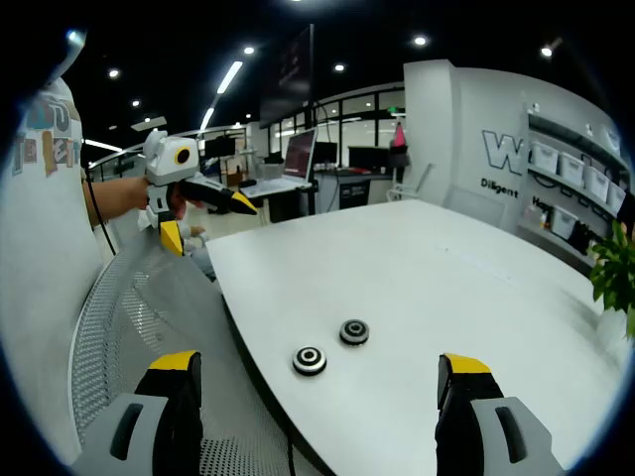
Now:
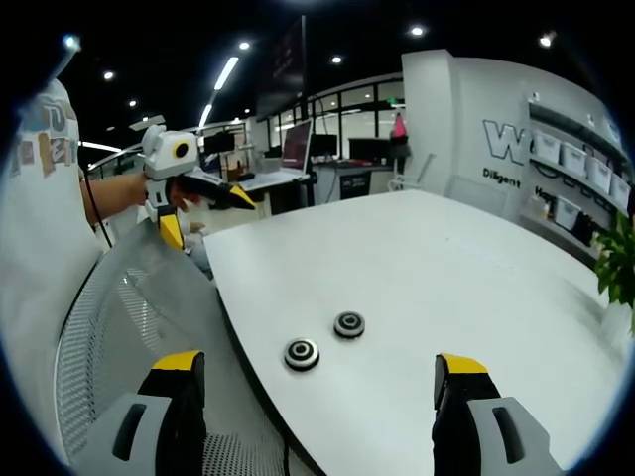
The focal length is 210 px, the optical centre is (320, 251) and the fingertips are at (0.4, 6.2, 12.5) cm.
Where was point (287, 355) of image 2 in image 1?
[295, 360]
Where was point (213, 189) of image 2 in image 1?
[215, 195]
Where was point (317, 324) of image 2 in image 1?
[322, 331]
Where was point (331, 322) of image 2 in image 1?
[337, 329]
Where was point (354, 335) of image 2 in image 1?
[359, 342]
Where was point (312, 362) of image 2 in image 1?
[320, 367]
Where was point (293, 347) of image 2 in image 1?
[301, 353]
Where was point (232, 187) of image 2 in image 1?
[234, 193]
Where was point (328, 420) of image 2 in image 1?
[336, 423]
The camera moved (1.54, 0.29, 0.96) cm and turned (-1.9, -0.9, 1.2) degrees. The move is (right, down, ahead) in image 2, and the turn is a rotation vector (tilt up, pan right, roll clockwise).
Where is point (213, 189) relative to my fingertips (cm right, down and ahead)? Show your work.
Same point in image 1: (215, 195)
Lens distortion: too large to triangulate
Estimated depth ~ 26.9 cm
Right of the camera ~ -15.5 cm
Down from the camera ~ -9.0 cm
Offset = (right, down, depth) - fingertips = (-15.5, -9.0, 26.9) - (0.4, 6.2, 12.5) = (-15.9, -15.2, 14.4) cm
Between the fingers? no
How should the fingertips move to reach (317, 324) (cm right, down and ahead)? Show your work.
Same point in image 1: (322, 331)
Lens distortion: too large to triangulate
Estimated depth ~ 29.2 cm
Right of the camera ~ -0.4 cm
Down from the camera ~ 10.6 cm
Offset = (right, down, depth) - fingertips = (-0.4, 10.6, 29.2) - (0.4, 6.2, 12.5) = (-0.8, 4.4, 16.7) cm
Between the fingers? no
